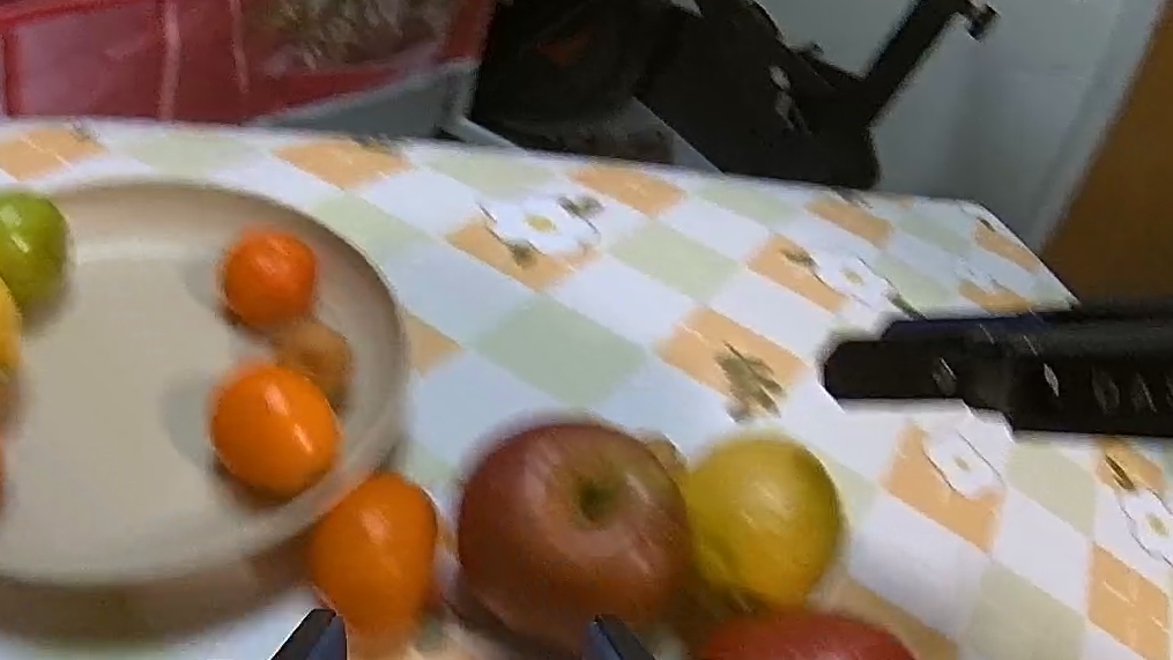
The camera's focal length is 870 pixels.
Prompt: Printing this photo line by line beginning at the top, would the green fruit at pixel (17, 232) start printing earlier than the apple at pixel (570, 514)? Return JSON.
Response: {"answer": "yes"}

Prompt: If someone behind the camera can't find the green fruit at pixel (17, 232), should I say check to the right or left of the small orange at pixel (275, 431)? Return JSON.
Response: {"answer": "left"}

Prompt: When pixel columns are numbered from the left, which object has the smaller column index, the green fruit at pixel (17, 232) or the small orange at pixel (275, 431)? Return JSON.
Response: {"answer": "the green fruit"}

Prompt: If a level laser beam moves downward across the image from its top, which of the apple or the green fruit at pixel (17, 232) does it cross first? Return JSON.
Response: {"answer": "the green fruit"}

